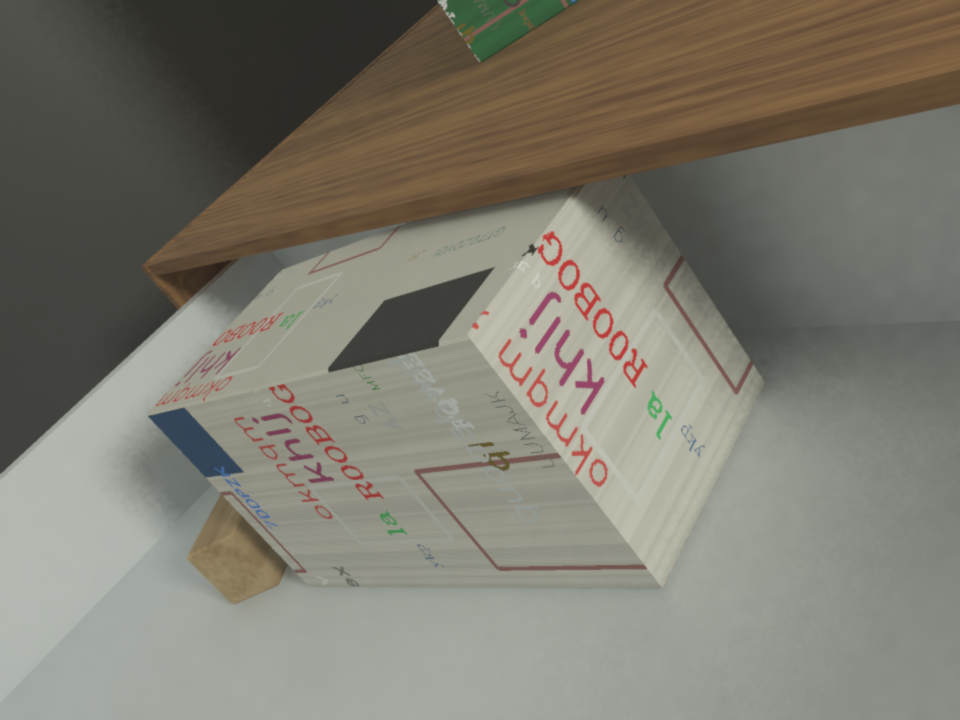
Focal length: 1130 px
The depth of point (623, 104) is 232 mm.
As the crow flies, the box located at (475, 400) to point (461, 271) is 32 mm.
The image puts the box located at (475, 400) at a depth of 220 mm.
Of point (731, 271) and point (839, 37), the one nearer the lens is point (839, 37).
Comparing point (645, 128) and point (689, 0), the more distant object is point (689, 0).
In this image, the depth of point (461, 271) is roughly 237 mm.
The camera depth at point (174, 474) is 440 mm.
